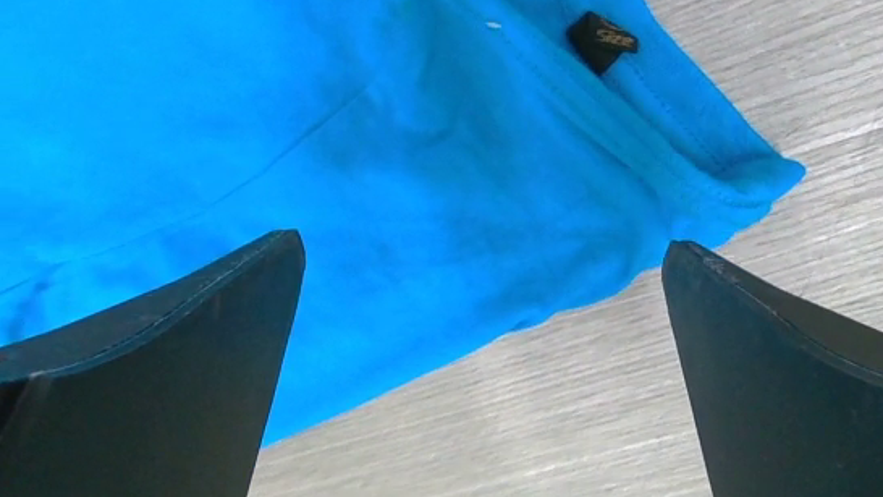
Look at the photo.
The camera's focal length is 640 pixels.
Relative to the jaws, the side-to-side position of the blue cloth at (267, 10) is 65 millimeters left.
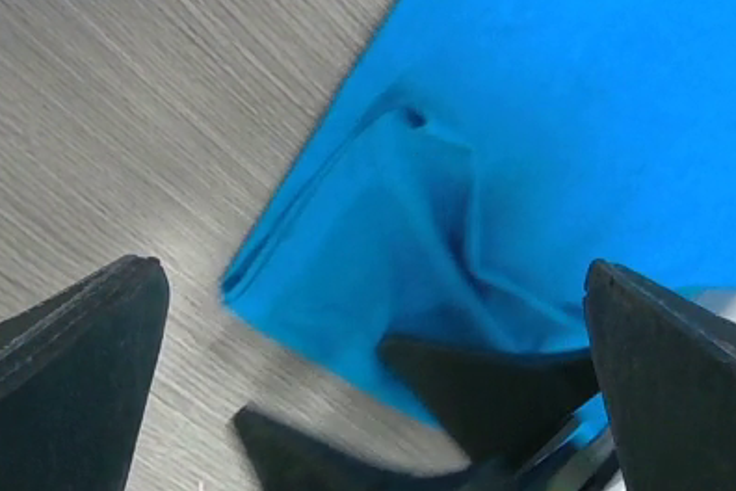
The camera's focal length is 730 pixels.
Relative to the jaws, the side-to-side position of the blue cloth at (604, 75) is 116 millimeters right.
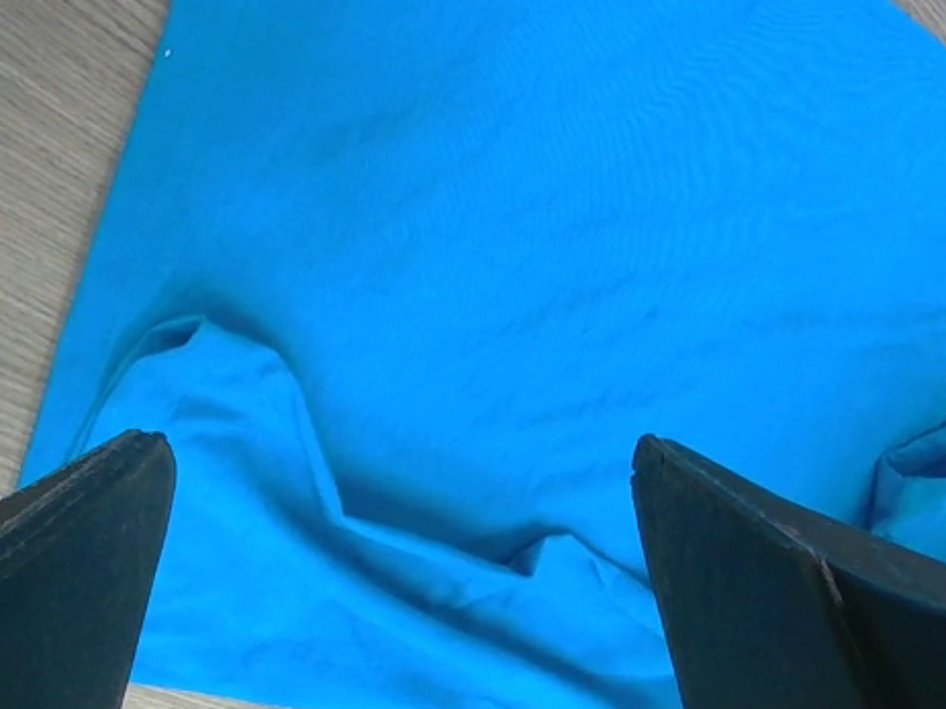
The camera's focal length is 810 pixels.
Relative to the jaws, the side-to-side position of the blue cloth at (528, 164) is 40 millimeters right.
